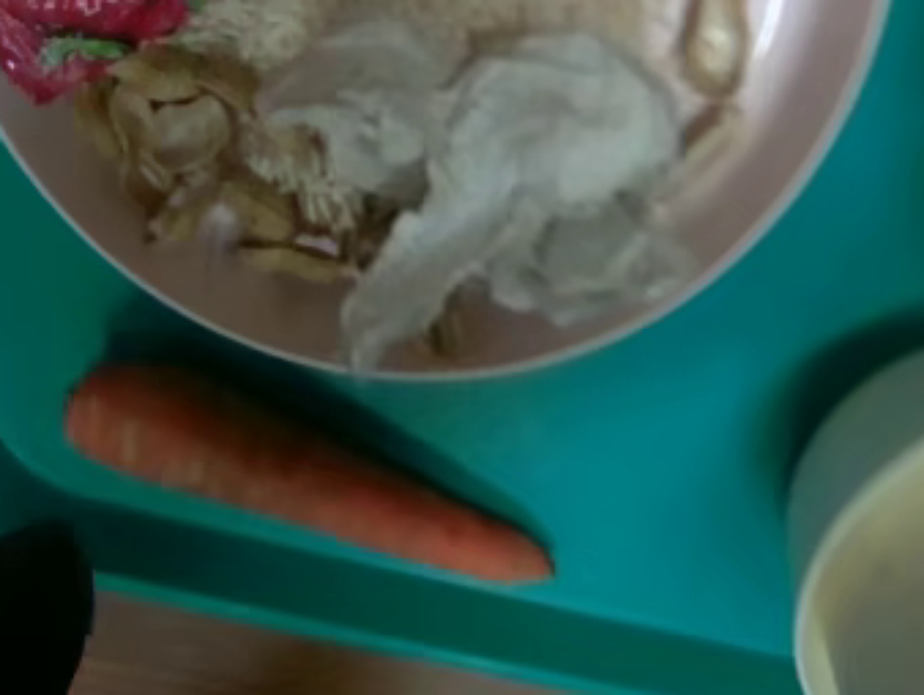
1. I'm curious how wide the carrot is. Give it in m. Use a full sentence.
The real width of the carrot is roughly 0.021 meters.
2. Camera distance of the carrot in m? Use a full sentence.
Relative to the camera, the carrot sits at a depth of 0.200 meters.
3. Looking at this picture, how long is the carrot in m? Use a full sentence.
Measured end to end, the carrot is approximately 0.125 meters.
